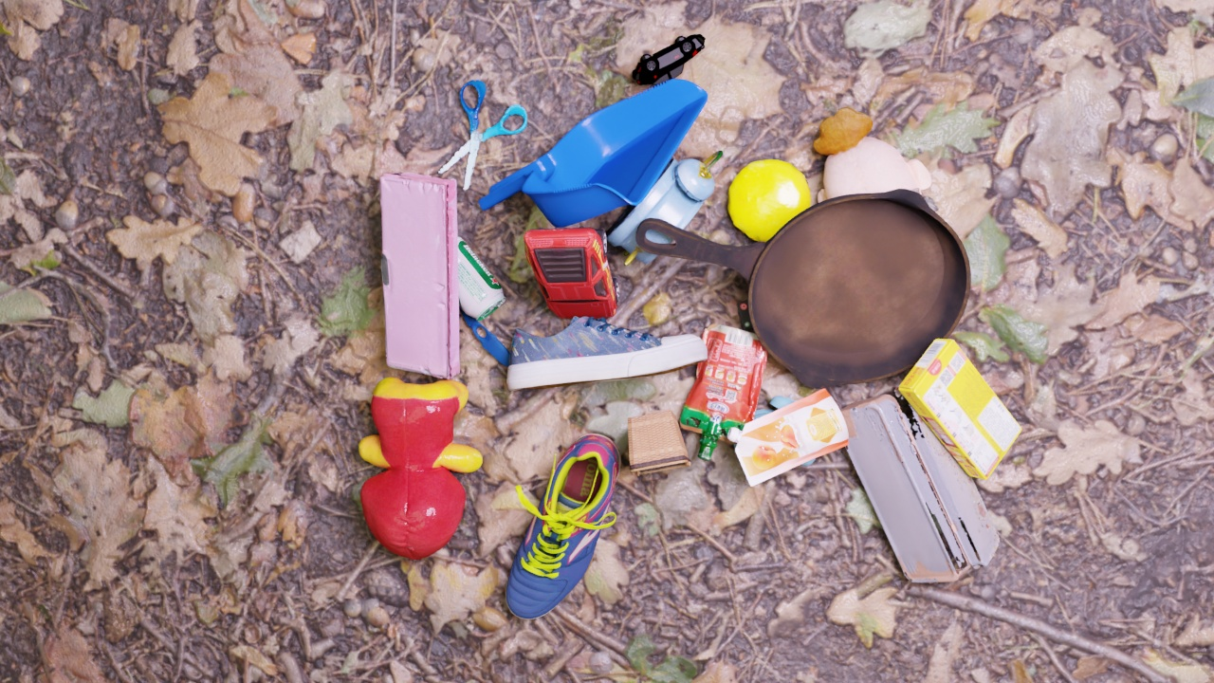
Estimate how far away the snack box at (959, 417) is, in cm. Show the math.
Endpoints: (920, 357), (1003, 457)
Actual size ≈ 14.1 cm
Size in pixels = √((1003 - 920)² + (457 - 357)²) = 130 px
Focal length ≈ 870 px
Depth = focal length × actual size / size in pixels = 870 × 14.1 / 130 = 94.4 cm
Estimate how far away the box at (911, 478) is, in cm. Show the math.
Endpoints: (877, 397), (961, 576)
Actual size ≈ 22.2 cm
Size in pixels = √((961 - 877)² + (576 - 397)²) = 198 px
Depth = focal length × actual size / size in pixels = 870 × 22.2 / 198 = 97.5 cm
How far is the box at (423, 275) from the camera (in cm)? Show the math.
Endpoints: (418, 174), (421, 374)
Actual size ≈ 22.7 cm
Size in pixels = √((421 - 418)² + (374 - 174)²) = 200 px
Depth = focal length × actual size / size in pixels = 870 × 22.7 / 200 = 98.7 cm
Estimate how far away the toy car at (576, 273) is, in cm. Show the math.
Endpoints: (524, 234), (614, 314)
Actual size ≈ 13.1 cm
Size in pixels = √((614 - 524)² + (314 - 234)²) = 120 px
Depth = focal length × actual size / size in pixels = 870 × 13.1 / 120 = 95.0 cm
